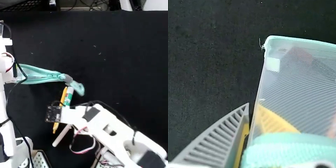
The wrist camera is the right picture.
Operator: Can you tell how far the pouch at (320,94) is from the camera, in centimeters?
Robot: 19.1 centimeters or so.
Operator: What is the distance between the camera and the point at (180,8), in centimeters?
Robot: That's 25.8 centimeters.
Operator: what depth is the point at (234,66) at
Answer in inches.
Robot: The camera is 10.4 inches from the point at (234,66).
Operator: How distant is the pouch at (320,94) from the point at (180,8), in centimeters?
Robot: Looks like 21.0 centimeters.
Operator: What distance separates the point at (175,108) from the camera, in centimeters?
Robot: Somewhere near 27.8 centimeters.
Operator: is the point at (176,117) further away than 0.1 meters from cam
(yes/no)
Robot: yes
